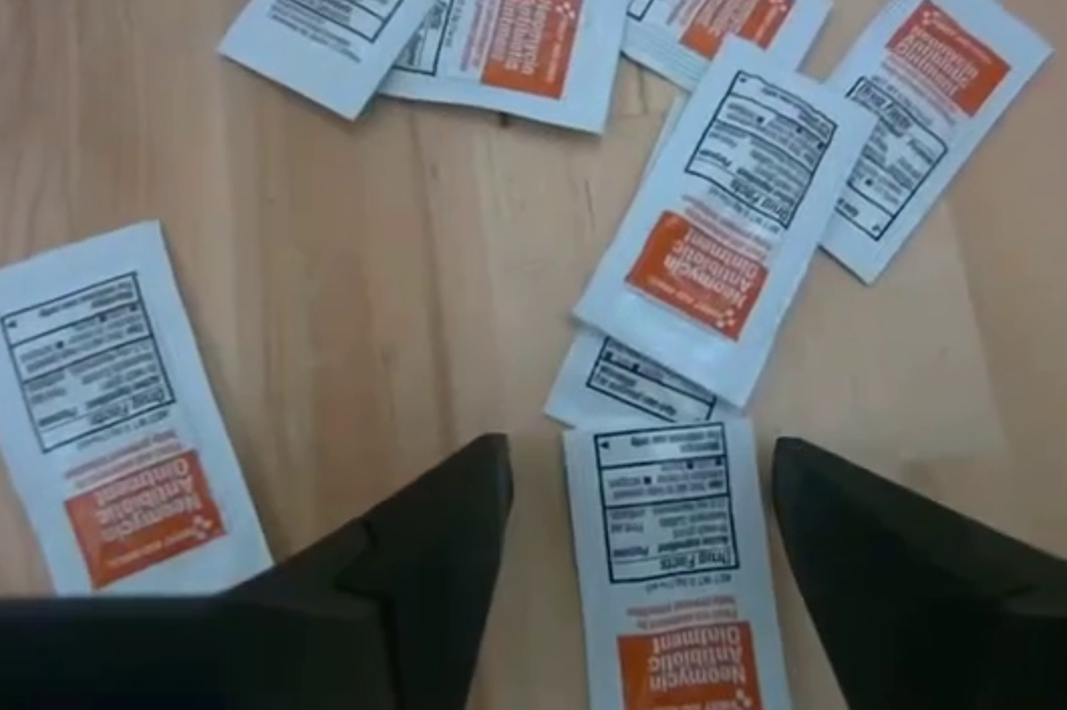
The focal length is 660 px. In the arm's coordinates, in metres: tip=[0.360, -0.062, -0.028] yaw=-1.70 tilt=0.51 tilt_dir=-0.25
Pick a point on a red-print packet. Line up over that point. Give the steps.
Red-print packet: at (665, 491)
Spot straight below the gripper: (641, 460)
Gap right in the picture ≈ 0.002 m
Gap up in the picture ≈ -0.005 m
Picture right, in the arm's axes = (cos(yaw), sin(yaw)) = (cos(-1.70), sin(-1.70)) = (-0.129, -0.992)
Picture up, in the arm's axes = (-sin(yaw), cos(yaw)) = (0.992, -0.129)
Move = gap right × picture right + gap up × picture up = 0.002 × (-0.129, -0.992) + (-0.005) × (0.992, -0.129) = (-0.005, -0.001) m
New position = tip + move = (0.360, -0.062) + (-0.005, -0.001) = (0.355, -0.063) m
Distance to move = √((-0.005)² + (-0.001)²) = 0.005 m
Already lined up (within 0.02 m)? 0.005 < 0.02, so yes
